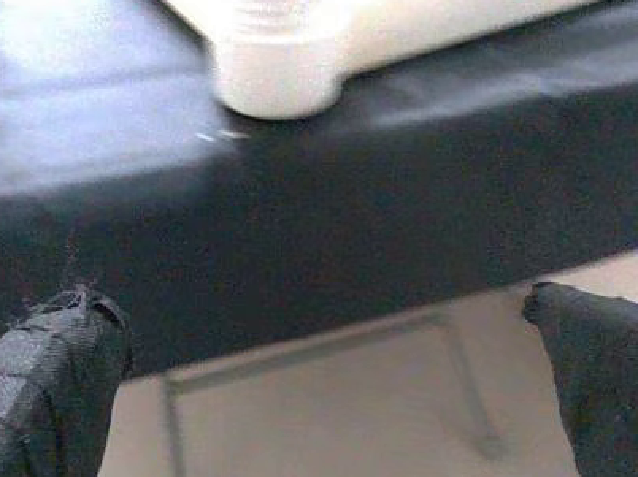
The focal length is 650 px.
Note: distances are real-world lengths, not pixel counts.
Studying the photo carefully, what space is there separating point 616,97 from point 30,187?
0.824 ft

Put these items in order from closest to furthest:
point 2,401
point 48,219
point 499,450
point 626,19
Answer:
point 2,401
point 48,219
point 626,19
point 499,450

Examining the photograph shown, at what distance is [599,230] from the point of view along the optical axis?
0.333 m

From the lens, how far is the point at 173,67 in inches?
11.59

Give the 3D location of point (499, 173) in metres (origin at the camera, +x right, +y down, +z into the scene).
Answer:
(0.080, -0.029, 0.292)

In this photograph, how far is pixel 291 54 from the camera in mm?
252

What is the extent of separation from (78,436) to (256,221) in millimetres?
186

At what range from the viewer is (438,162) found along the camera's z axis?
10.95 inches

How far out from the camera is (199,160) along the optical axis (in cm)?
24.8

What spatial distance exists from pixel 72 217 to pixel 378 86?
13.9 centimetres

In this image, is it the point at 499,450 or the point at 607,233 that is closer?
the point at 607,233

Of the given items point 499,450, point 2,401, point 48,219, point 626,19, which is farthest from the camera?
point 499,450

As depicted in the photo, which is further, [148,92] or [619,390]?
[148,92]

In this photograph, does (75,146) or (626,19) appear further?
(626,19)

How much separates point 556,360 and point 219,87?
0.669ft

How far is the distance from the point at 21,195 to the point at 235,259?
8.6 centimetres

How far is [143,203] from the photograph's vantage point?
0.243m

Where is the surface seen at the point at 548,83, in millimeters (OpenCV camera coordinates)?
(100, -68, 287)

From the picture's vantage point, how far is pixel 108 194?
0.239 m

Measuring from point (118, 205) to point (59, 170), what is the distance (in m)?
0.026

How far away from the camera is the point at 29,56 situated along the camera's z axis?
302 millimetres

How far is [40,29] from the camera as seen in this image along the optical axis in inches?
12.71

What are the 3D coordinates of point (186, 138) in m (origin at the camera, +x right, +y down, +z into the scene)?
(-0.053, -0.040, 0.254)
